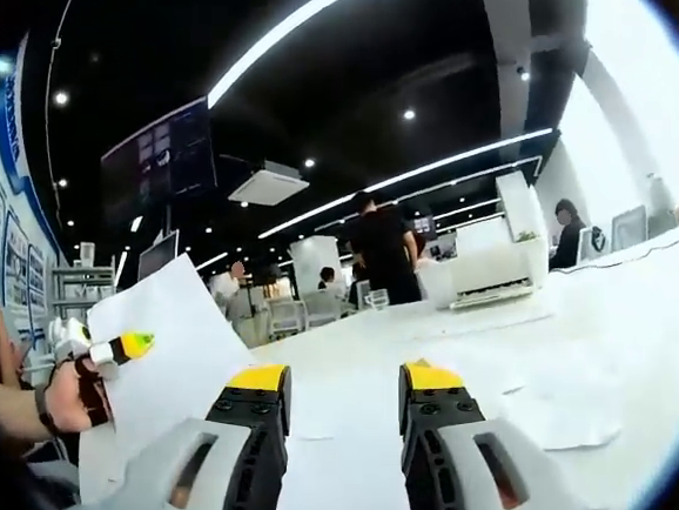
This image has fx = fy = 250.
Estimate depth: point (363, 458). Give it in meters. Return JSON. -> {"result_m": 0.14}
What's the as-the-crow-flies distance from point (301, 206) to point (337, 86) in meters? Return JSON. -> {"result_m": 2.92}
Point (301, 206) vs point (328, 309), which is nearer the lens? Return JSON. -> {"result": "point (328, 309)"}
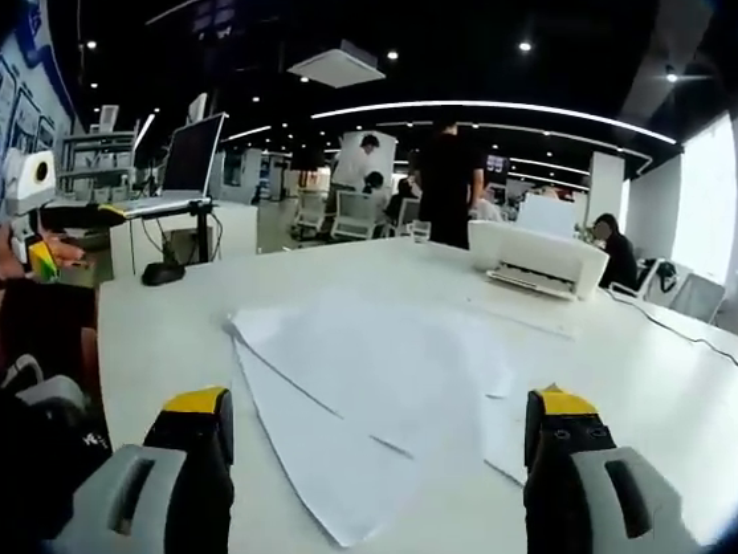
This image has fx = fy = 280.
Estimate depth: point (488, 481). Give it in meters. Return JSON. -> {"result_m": 0.16}
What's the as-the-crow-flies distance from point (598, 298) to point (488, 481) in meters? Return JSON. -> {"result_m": 0.76}
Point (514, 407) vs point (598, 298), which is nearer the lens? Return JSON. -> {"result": "point (514, 407)"}
